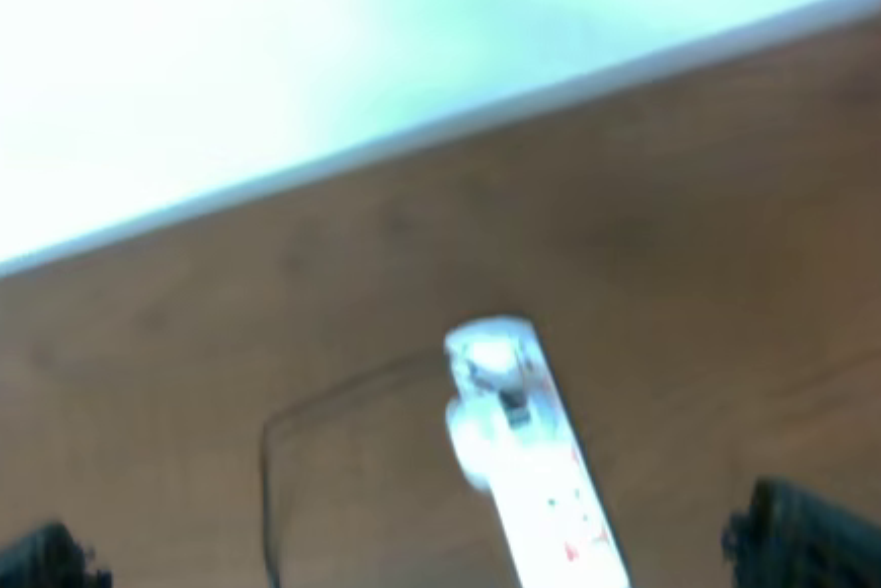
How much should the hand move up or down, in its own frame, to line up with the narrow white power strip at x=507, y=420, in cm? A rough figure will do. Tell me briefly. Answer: Move 17 cm down.
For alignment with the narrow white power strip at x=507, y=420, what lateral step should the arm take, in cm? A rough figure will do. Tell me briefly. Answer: About 8 cm right.
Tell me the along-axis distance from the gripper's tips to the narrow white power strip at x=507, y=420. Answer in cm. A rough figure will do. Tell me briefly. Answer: I'd say 29 cm.
